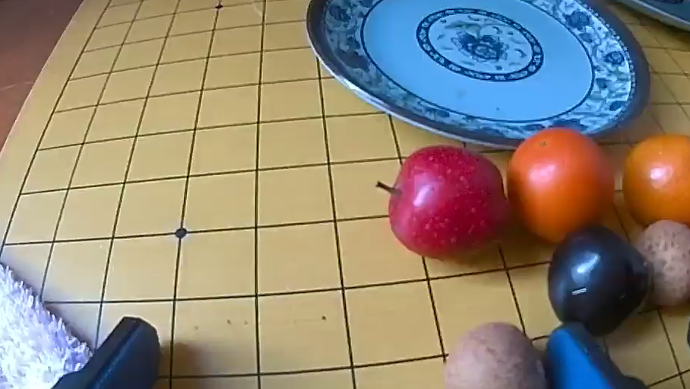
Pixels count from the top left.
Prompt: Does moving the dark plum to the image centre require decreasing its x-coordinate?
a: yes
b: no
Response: a

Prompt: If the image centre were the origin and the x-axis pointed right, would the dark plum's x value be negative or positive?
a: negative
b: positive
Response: b

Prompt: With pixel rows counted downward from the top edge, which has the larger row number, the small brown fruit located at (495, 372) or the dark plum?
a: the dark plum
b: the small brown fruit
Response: b

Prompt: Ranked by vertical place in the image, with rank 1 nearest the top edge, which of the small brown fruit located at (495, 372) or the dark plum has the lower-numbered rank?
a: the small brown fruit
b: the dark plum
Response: b

